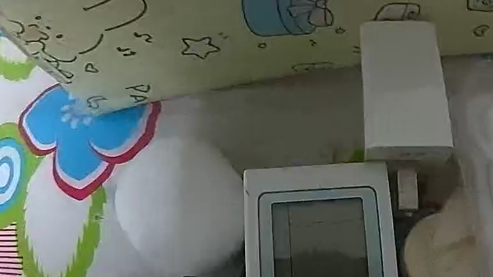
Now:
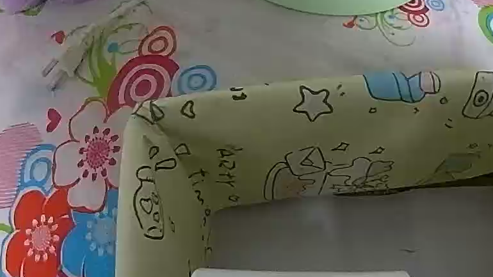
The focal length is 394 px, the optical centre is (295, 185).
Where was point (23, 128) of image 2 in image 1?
out of view
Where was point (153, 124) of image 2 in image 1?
out of view
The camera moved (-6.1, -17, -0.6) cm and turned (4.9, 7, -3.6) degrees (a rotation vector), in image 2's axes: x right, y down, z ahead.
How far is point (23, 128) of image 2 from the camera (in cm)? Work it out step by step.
Same point in image 1: out of view, so can't triangulate
Depth by eye ≈ 23.0 cm
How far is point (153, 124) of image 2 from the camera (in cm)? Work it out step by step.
Same point in image 1: out of view, so can't triangulate
Depth by eye ≈ 12.7 cm
